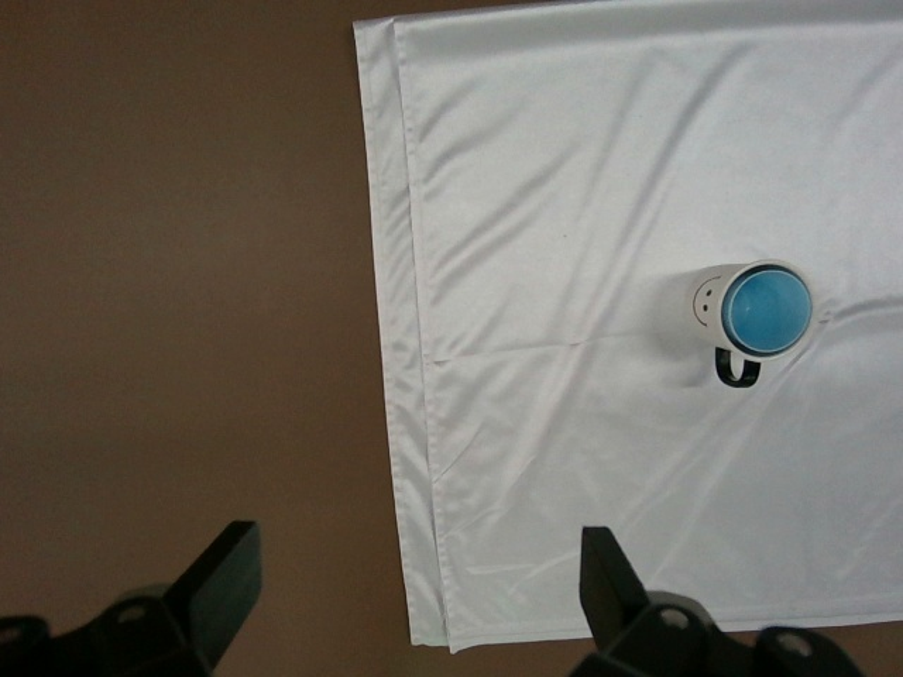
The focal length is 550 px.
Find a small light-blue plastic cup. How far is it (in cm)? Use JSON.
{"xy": [766, 309], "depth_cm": 51.5}
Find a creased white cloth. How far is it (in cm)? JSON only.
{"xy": [572, 155], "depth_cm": 56.6}
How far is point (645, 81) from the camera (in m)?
0.557
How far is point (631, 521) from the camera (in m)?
0.620
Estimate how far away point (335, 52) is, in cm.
55.0
